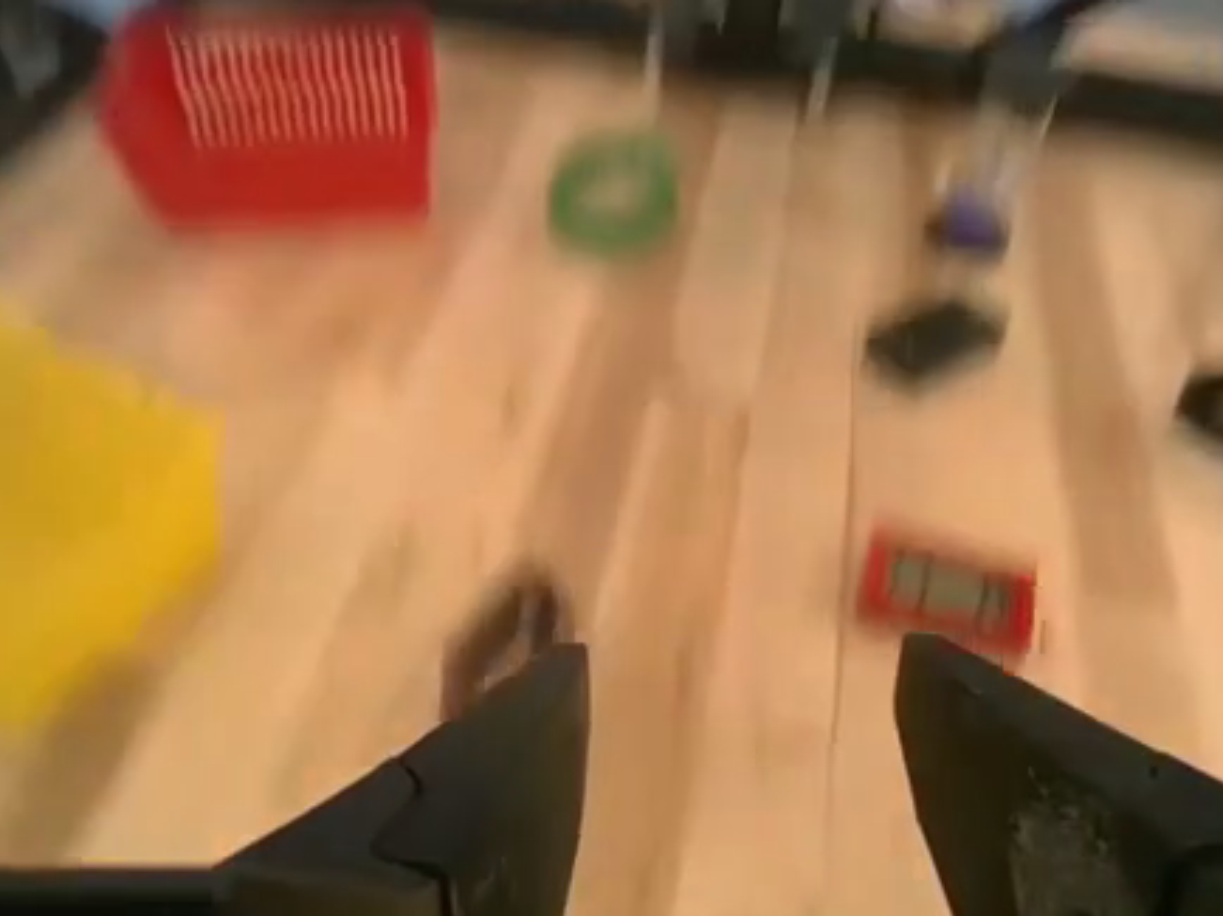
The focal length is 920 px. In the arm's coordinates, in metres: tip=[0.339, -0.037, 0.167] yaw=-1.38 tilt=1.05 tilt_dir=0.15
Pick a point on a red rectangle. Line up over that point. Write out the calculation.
Red rectangle: pixel (948, 587)
Where the gripper would land: below the picture
Offset right in the picture ≈ 0.105 m
Offset up in the picture ≈ 0.142 m
Picture right, in the arm's axes = (cos(yaw), sin(yaw)) = (cos(-1.38), sin(-1.38)) = (0.190, -0.982)
Picture up, in the arm's axes = (-sin(yaw), cos(yaw)) = (0.982, 0.190)
Move = offset right × picture right + offset up × picture up = 0.105 × (0.190, -0.982) + 0.142 × (0.982, 0.190) = (0.159, -0.076) m
New position = tip + move = (0.339, -0.037) + (0.159, -0.076) = (0.498, -0.113) m
Length of the move = √(0.159² + (-0.076)²) = 0.176 m
Already lined up (within 0.02 m)? 0.176 ≥ 0.02, so no
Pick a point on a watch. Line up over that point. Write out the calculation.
Watch: pixel (503, 635)
Where the gripper would land: below the picture
Offset right in the picture ≈ -0.057 m
Offset up in the picture ≈ 0.120 m
Picture right, in the arm's axes = (cos(yaw), sin(yaw)) = (cos(-1.38), sin(-1.38)) = (0.190, -0.982)
Picture up, in the arm's axes = (-sin(yaw), cos(yaw)) = (0.982, 0.190)
Move = offset right × picture right + offset up × picture up = -0.057 × (0.190, -0.982) + 0.120 × (0.982, 0.190) = (0.107, 0.079) m
New position = tip + move = (0.339, -0.037) + (0.107, 0.079) = (0.446, 0.042) m
Length of the move = √(0.107² + 0.079²) = 0.133 m
Already lined up (within 0.02 m)? 0.133 ≥ 0.02, so no
